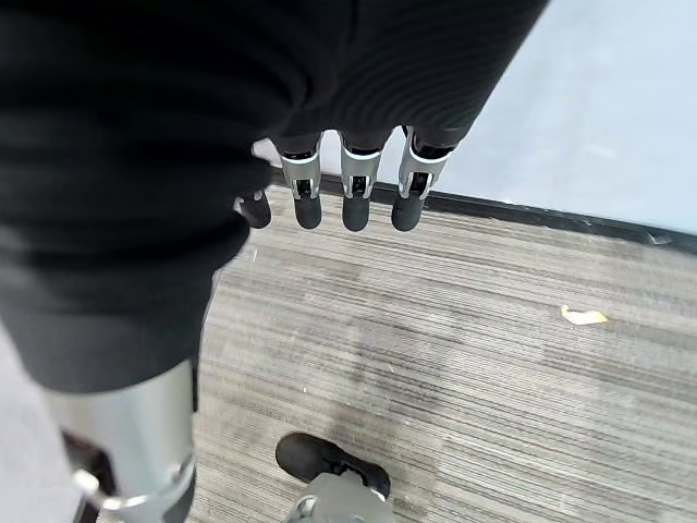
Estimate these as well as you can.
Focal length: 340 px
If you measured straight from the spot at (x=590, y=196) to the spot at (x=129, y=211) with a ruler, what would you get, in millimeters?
654
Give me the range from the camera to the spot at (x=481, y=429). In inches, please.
22.5
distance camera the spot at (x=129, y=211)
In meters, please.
0.047
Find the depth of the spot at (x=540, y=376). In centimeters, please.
57.0
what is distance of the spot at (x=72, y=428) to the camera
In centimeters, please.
6.3
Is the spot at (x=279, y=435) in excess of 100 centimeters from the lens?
no
